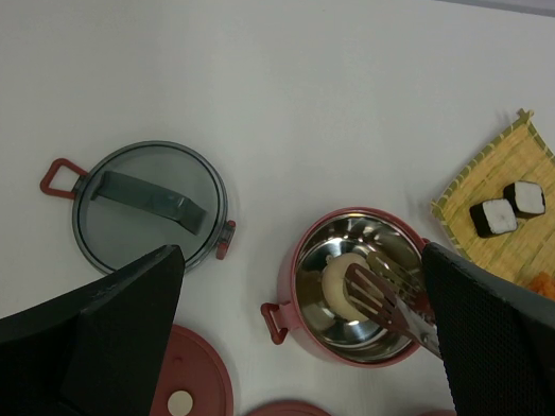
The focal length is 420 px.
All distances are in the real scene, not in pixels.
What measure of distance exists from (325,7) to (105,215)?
1.256 ft

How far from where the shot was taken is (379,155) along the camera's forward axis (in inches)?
19.21

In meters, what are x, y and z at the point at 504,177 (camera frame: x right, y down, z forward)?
(0.286, -0.038, 0.506)

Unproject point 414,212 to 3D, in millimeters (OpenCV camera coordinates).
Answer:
(159, 5, 474)

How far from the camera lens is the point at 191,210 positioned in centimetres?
37.1

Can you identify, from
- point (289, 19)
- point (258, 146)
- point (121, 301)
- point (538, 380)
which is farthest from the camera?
point (289, 19)

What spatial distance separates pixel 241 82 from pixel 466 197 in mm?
300

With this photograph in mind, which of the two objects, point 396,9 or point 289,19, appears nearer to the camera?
point 289,19

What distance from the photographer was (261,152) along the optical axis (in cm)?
46.1

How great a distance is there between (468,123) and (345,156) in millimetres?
185

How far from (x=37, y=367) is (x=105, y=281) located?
0.126ft

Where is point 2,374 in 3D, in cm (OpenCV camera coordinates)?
(-4.2, 2.5, 6.5)

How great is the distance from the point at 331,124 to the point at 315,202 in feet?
0.331

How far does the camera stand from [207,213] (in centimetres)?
39.2

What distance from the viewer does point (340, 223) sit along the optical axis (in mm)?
400

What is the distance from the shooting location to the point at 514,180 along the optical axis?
507 mm

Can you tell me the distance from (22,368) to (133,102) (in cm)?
42.3

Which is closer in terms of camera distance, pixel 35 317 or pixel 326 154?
pixel 35 317

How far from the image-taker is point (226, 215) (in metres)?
0.402

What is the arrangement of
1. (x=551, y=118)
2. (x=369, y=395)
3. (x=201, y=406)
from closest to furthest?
(x=201, y=406)
(x=369, y=395)
(x=551, y=118)

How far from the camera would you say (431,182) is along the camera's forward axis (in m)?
0.491

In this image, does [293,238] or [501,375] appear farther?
[293,238]

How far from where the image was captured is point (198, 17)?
0.500m
